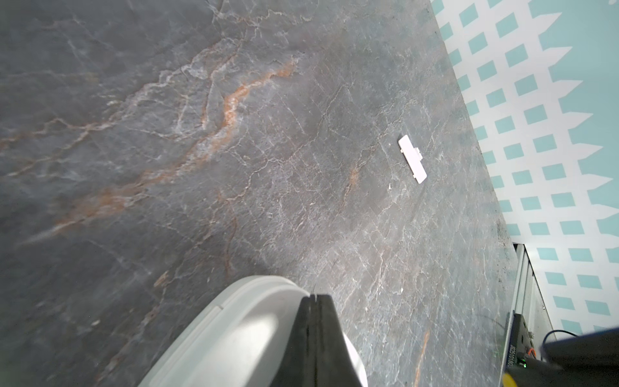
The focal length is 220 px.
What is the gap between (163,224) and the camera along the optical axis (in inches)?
4.08

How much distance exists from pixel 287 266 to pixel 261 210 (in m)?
0.037

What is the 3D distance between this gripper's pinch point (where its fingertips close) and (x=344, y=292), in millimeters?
75

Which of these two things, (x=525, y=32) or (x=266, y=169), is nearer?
(x=266, y=169)

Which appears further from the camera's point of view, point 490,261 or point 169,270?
point 490,261

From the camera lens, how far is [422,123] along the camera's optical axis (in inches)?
12.11

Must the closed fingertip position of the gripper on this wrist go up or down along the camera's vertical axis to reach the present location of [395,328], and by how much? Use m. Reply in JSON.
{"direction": "down", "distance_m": 0.065}

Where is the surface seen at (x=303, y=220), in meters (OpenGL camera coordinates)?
(-0.006, -0.022, -0.153)

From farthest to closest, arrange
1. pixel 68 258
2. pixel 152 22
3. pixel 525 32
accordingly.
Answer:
pixel 525 32 > pixel 152 22 > pixel 68 258

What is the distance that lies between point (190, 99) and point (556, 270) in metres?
0.765

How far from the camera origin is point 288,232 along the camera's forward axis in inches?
5.64

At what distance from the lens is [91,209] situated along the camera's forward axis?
0.294 ft

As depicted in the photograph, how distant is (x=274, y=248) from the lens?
13.6cm

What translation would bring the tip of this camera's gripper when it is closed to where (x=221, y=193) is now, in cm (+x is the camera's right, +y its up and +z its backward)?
(-5.2, 4.8, -2.7)

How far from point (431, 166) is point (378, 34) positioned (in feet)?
0.587

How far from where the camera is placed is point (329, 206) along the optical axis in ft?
0.557

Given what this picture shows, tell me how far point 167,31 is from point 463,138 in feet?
1.536

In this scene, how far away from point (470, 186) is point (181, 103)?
437 millimetres

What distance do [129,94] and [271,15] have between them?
0.123 m

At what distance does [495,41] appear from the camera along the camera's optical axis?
457mm

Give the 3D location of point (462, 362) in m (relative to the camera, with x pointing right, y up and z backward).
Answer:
(0.171, -0.187, -0.246)

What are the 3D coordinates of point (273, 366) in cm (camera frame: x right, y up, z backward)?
(-1.8, -7.9, -10.2)

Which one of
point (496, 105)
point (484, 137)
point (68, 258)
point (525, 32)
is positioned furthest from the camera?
point (484, 137)

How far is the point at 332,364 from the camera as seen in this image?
0.061 m

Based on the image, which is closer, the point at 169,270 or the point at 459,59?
the point at 169,270

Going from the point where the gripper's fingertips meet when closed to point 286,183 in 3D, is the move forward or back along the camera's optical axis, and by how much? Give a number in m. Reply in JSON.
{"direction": "forward", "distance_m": 0.055}

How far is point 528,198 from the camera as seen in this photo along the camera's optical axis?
0.492 metres
